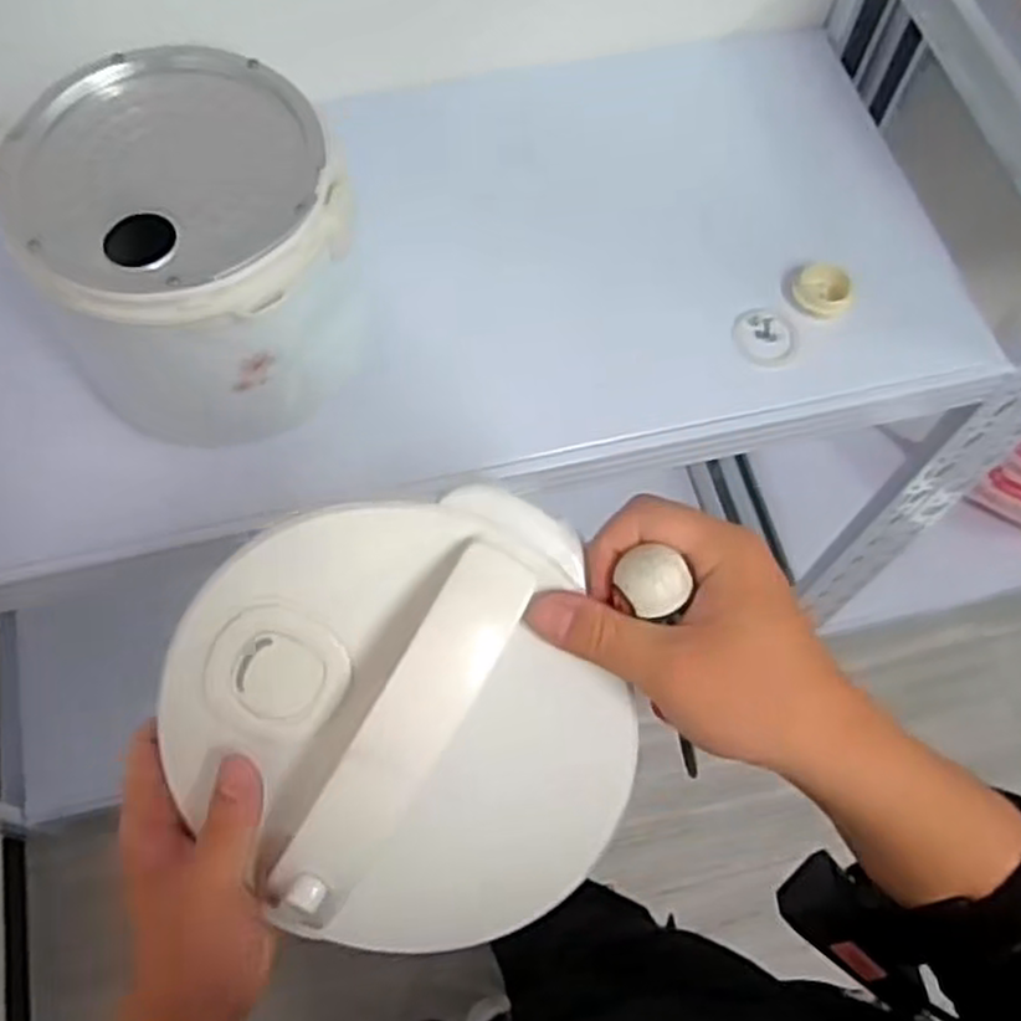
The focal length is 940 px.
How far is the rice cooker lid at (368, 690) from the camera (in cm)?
38.0
